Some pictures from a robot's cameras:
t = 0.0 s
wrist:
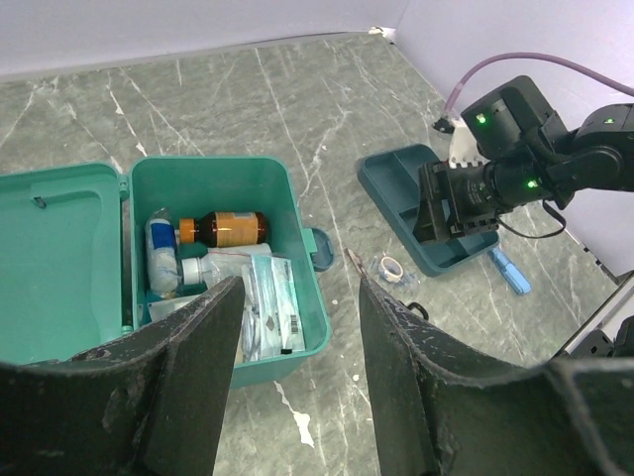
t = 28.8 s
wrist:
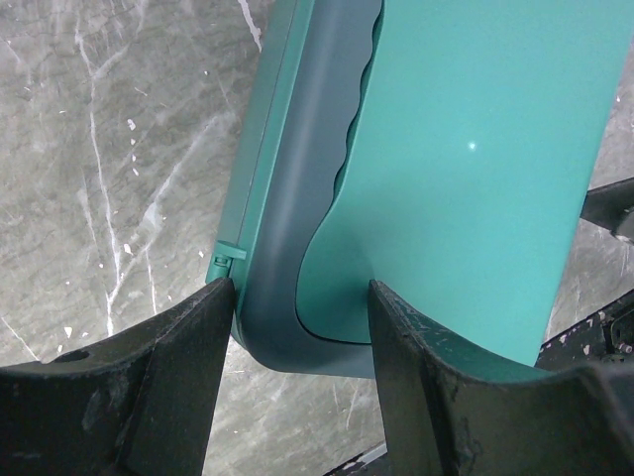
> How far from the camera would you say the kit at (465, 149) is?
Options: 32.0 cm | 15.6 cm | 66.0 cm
15.6 cm
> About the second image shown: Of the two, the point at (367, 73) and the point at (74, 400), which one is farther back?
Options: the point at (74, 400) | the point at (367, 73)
the point at (367, 73)
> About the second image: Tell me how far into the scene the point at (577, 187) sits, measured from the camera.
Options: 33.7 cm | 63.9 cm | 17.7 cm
17.7 cm
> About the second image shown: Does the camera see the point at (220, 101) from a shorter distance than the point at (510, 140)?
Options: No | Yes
No
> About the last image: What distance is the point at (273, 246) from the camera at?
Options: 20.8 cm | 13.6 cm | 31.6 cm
13.6 cm
